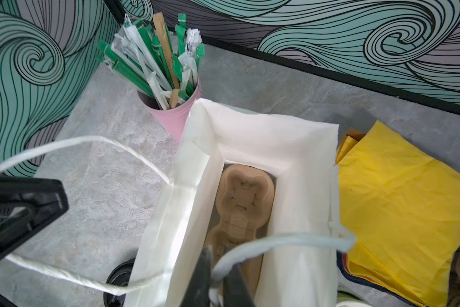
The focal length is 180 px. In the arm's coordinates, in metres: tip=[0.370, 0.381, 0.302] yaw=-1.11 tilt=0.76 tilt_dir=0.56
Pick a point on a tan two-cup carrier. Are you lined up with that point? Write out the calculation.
Tan two-cup carrier: pixel (245, 197)
Spot straight below the gripper: (226, 227)
Gap right in the picture ≈ 0.038 m
Gap up in the picture ≈ 0.050 m
Picture right, in the arm's axes = (cos(yaw), sin(yaw)) = (cos(-1.11), sin(-1.11)) = (0.445, -0.896)
Picture up, in the arm's axes = (-sin(yaw), cos(yaw)) = (0.896, 0.445)
Move = gap right · picture right + gap up · picture up = 0.038 · (0.445, -0.896) + 0.050 · (0.896, 0.445) = (0.062, -0.012) m
New position = tip + move = (0.370, 0.381) + (0.062, -0.012) = (0.432, 0.369) m
Distance to move = √(0.062² + (-0.012)²) = 0.063 m
Lined up (within 0.02 m)? 0.063 ≥ 0.02, so no
